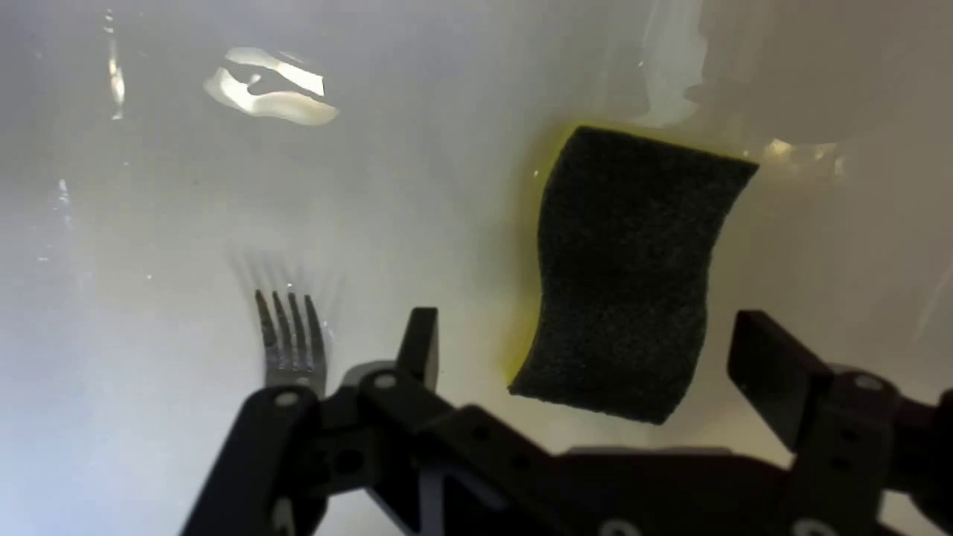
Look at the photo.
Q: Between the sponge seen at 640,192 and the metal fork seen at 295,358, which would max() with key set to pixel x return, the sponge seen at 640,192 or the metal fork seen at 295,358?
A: the sponge
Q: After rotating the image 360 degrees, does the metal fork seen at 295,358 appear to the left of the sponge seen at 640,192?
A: yes
